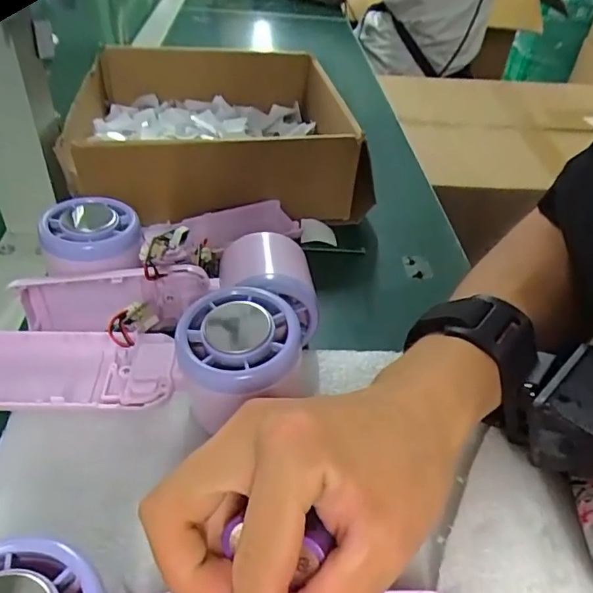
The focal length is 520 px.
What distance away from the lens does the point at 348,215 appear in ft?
1.350

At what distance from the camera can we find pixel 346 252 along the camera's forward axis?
391 mm

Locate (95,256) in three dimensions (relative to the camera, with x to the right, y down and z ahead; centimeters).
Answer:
(-11.1, -2.2, 29.0)

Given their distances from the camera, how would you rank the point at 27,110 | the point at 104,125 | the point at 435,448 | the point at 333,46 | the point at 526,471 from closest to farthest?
the point at 435,448, the point at 526,471, the point at 27,110, the point at 104,125, the point at 333,46

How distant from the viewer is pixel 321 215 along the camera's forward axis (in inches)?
16.03

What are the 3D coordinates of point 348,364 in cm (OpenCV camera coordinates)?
(2.9, 3.8, 29.5)

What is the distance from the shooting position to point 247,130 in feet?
1.596

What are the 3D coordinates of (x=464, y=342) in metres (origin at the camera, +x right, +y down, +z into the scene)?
(0.078, 0.022, 0.243)

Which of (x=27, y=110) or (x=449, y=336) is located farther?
(x=27, y=110)

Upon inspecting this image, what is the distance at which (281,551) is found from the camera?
154mm

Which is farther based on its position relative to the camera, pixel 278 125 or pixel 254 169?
pixel 278 125

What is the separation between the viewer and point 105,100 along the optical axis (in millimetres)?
484

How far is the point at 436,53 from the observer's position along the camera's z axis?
3.780 feet

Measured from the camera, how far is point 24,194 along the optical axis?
36.5 cm

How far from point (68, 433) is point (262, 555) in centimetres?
13.9

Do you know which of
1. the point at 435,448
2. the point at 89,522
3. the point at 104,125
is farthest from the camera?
the point at 104,125

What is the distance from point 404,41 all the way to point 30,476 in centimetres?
113.4

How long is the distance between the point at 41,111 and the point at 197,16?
1.984 ft

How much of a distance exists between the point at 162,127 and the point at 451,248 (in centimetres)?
26.7

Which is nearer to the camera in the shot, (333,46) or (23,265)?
(23,265)

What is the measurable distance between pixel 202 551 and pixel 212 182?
0.259 m

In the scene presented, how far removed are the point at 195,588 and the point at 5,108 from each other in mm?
307

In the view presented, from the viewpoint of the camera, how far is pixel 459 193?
62.2 centimetres
